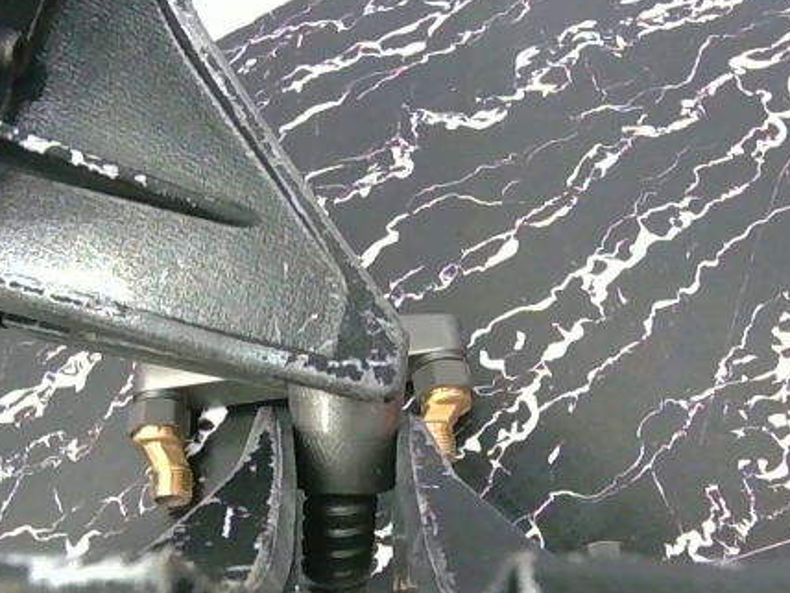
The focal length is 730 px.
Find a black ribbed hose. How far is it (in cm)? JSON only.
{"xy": [338, 521], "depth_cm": 12.6}
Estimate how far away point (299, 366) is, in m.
0.114
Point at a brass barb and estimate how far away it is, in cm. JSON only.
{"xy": [161, 440], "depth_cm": 35.6}
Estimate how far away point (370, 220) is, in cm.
46.1
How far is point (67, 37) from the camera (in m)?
0.117
